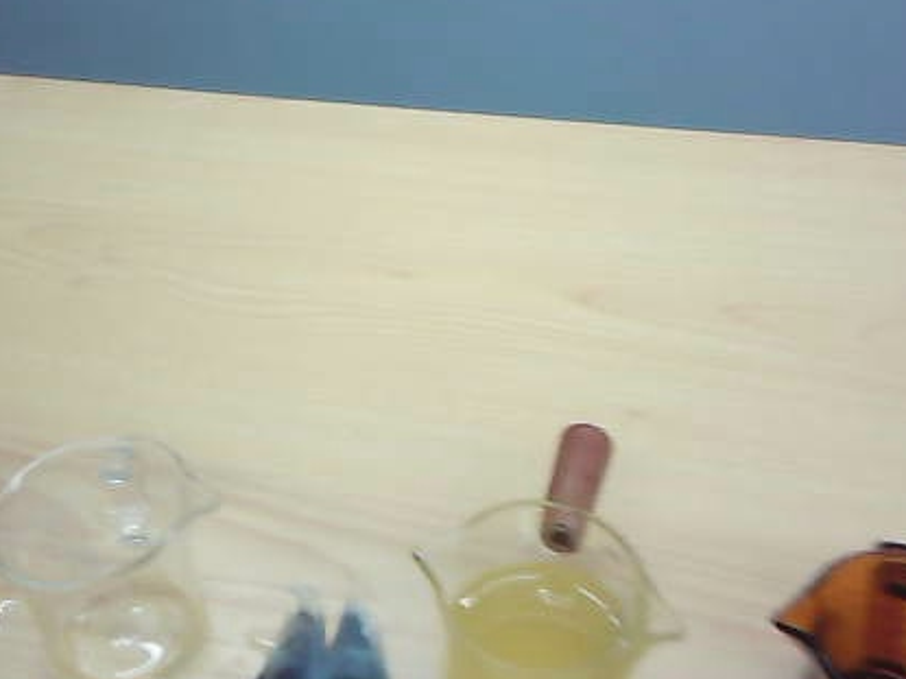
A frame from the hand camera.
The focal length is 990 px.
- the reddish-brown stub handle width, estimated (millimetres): 17
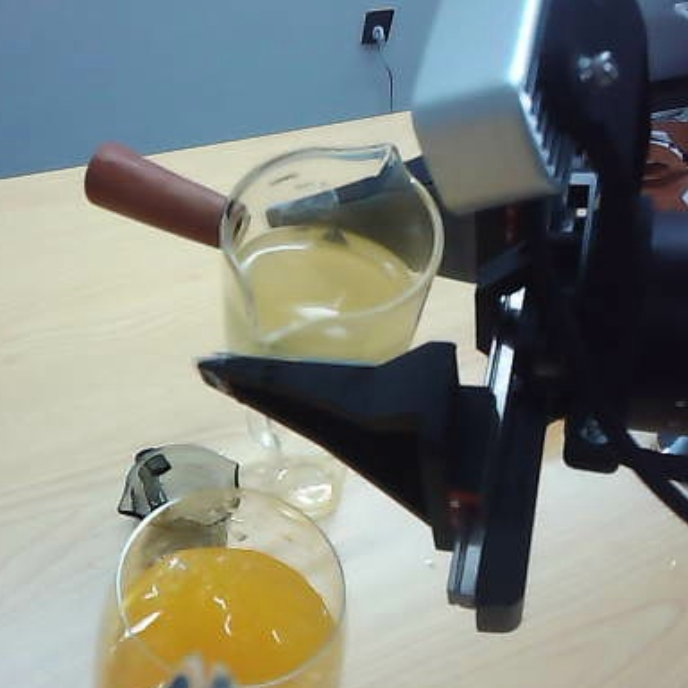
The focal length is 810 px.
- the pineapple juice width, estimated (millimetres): 50
